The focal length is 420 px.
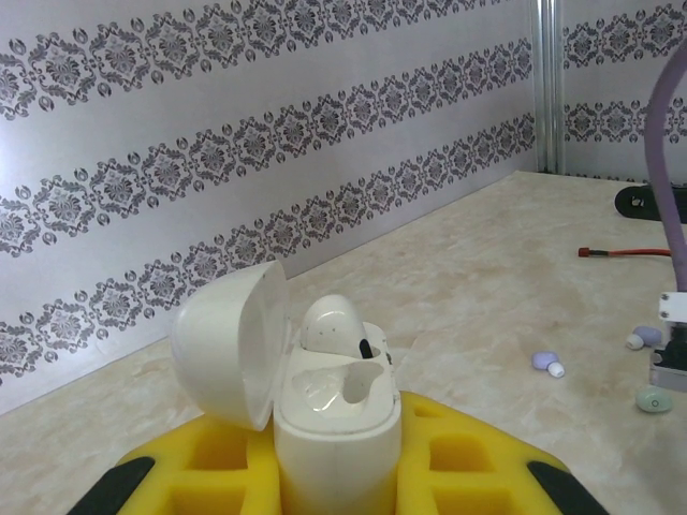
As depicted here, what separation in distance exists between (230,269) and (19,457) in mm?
305

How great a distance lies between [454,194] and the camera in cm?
76.9

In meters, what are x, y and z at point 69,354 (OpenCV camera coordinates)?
(-0.331, 0.116, 0.518)

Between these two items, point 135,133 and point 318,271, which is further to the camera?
point 318,271

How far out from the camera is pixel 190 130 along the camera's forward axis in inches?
20.72

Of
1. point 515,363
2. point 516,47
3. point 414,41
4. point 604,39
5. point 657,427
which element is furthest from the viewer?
point 516,47

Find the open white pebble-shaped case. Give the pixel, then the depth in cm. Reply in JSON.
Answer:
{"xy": [338, 418], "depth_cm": 6.2}

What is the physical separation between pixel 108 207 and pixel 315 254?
0.950 feet

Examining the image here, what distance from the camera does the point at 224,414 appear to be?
2.60 inches

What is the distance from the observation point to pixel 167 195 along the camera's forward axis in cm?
53.2

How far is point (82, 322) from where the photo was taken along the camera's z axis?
0.517 metres

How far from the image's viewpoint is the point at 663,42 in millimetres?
630

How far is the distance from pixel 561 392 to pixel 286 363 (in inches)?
12.95

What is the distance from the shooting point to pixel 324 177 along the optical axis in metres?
0.633

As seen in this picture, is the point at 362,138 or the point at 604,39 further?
the point at 604,39

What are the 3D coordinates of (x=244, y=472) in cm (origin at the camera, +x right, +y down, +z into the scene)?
(-1.3, 3.1, 6.1)

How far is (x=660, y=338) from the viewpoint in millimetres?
349

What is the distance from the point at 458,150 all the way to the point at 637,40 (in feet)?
1.019
